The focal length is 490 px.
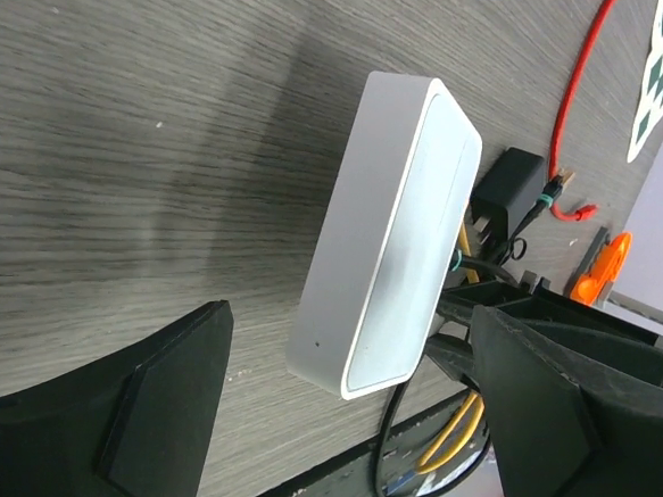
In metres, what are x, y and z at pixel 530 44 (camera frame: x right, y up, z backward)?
(0.121, 0.123, -0.290)

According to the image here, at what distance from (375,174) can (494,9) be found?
15.9 centimetres

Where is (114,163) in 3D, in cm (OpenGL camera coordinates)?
(-6.0, 2.4, -13.9)

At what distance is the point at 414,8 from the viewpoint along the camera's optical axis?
0.666 feet

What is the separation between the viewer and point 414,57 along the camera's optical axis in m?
0.216

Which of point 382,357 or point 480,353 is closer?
point 480,353

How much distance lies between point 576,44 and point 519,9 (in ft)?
0.347

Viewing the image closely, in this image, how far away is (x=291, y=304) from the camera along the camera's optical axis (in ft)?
0.721

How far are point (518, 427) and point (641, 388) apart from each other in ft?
0.105

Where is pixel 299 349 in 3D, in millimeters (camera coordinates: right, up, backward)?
(-10, -31, -152)

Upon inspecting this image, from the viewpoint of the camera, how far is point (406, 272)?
0.166 m

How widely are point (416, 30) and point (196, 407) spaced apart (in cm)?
17.4

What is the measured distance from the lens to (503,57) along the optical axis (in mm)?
271

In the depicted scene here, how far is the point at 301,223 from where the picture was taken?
204mm

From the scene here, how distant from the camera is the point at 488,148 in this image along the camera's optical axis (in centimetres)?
30.1

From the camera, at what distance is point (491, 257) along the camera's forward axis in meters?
0.349

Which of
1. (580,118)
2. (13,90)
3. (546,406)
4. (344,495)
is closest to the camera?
(546,406)

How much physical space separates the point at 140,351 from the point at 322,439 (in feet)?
0.697

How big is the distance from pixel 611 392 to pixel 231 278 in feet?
0.461

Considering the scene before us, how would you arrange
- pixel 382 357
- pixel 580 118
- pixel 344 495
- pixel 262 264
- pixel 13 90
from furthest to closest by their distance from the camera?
1. pixel 580 118
2. pixel 344 495
3. pixel 262 264
4. pixel 382 357
5. pixel 13 90

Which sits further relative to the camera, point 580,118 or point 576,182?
point 576,182

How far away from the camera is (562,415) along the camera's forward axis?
0.080 meters

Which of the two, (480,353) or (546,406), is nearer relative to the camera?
(546,406)
